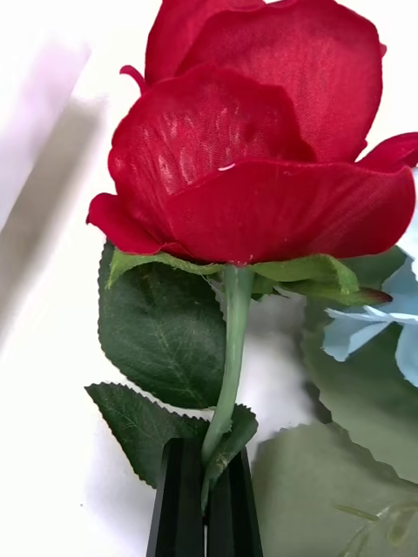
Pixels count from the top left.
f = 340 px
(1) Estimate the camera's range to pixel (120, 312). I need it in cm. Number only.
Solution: 10
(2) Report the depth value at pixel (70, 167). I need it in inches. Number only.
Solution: 5
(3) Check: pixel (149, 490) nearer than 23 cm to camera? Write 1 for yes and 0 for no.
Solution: 1
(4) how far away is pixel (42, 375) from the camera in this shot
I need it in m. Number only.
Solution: 0.11
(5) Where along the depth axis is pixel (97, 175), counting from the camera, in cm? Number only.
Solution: 12
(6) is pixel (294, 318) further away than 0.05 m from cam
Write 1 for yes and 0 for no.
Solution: 1
